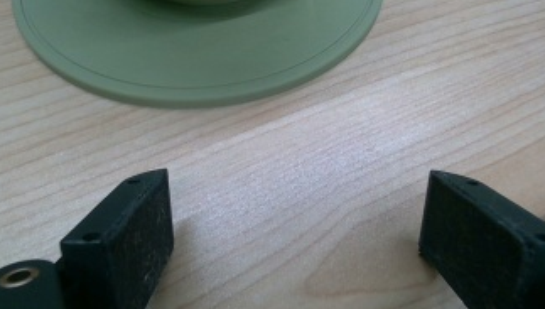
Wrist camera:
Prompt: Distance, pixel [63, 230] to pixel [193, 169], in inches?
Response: roughly 1.6 in

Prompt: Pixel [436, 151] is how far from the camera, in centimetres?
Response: It's 12.2 cm away.

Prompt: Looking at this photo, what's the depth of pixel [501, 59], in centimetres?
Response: Depth: 14.5 cm.

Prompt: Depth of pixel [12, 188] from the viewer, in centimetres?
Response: Depth: 10.9 cm.

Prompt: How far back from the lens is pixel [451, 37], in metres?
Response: Pixel [451, 37] sits about 0.150 m away.

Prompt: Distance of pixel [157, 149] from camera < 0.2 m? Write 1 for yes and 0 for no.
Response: 1

